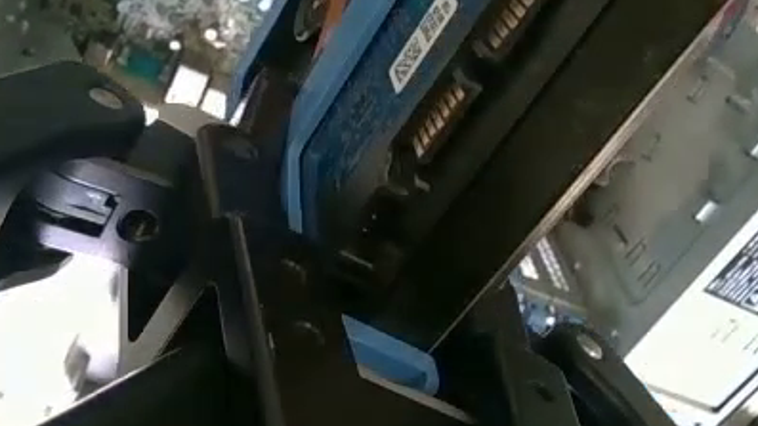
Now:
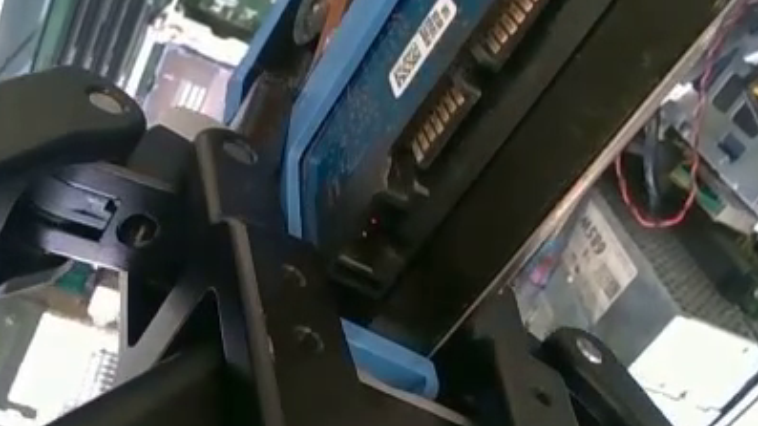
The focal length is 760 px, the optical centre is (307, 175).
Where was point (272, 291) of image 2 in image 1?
on the gripper
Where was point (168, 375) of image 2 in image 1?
on the gripper
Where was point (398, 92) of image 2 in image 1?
moved
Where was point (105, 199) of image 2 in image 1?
moved
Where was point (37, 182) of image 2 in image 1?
on the gripper
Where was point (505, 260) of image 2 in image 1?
on the gripper
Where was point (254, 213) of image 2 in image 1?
on the gripper
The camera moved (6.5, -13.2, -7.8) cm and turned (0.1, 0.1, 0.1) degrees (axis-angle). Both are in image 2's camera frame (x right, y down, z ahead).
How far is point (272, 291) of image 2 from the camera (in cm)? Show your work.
Match in image 1: it moves with the camera, so can't triangulate
Depth ~ 8.7 cm
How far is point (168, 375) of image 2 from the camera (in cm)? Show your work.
Match in image 1: it moves with the camera, so can't triangulate
Depth ~ 8.1 cm
